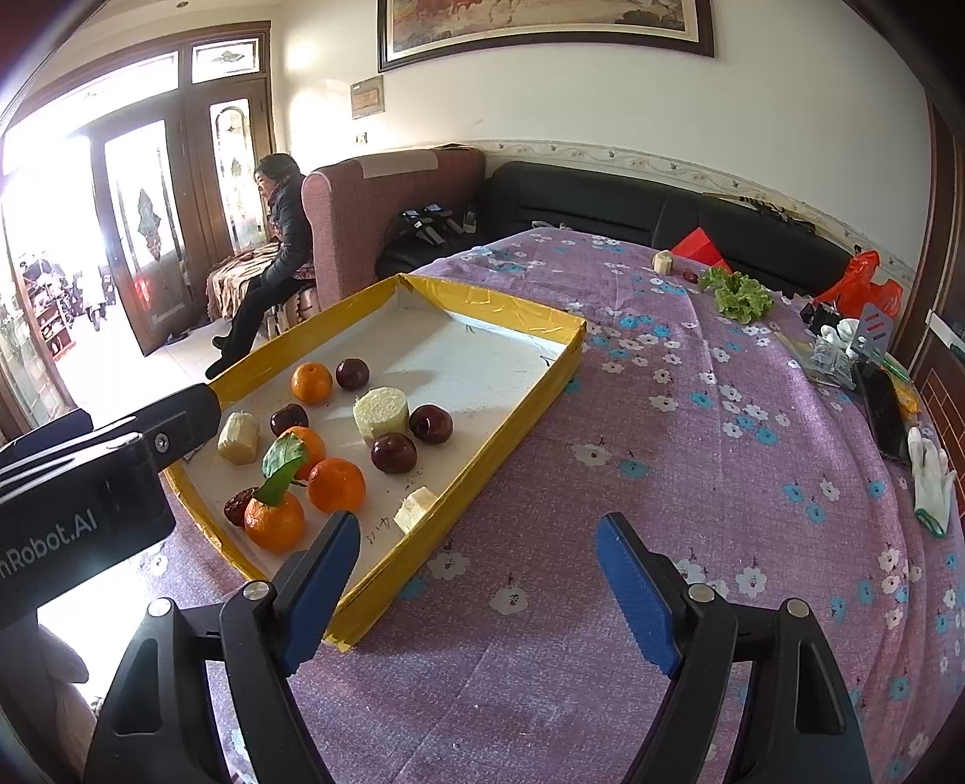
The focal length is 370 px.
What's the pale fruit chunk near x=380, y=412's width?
about 37 millimeters
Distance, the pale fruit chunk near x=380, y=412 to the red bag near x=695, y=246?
about 1134 millimeters
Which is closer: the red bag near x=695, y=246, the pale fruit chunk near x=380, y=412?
the pale fruit chunk
